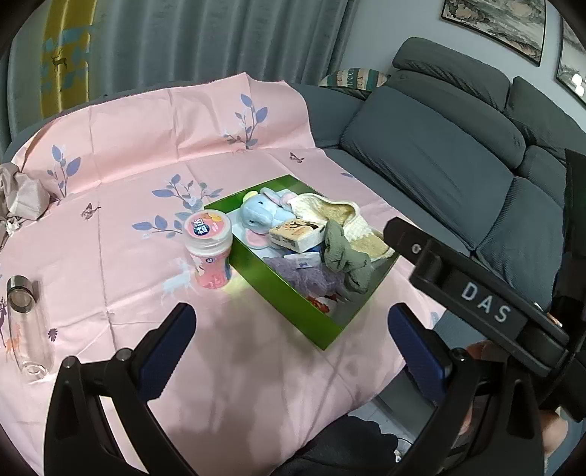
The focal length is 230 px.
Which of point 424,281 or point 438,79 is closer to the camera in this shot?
point 424,281

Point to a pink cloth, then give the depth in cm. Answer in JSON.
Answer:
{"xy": [151, 151], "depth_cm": 51.5}

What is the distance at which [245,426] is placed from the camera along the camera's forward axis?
0.637 ft

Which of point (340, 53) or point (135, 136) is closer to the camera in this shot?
point (135, 136)

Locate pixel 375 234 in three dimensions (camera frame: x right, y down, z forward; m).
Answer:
(0.136, -0.006, 0.364)

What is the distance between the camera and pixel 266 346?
275 mm

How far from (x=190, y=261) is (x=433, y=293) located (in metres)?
0.351

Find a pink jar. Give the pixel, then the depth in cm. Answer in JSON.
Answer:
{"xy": [210, 253], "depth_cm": 26.2}

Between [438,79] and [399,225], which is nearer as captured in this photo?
[399,225]

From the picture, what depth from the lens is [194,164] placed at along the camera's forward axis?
550 millimetres

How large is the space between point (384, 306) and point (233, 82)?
71.4 centimetres

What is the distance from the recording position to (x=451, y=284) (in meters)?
0.065

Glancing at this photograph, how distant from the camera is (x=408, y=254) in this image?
0.109 meters

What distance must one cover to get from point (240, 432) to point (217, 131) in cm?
69.0

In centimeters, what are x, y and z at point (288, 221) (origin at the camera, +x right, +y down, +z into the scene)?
(-0.7, -2.5, 35.3)

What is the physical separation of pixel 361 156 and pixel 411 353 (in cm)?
85.6

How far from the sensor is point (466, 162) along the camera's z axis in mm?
603

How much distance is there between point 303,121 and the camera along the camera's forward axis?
2.471 ft

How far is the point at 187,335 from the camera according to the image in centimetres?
9.9
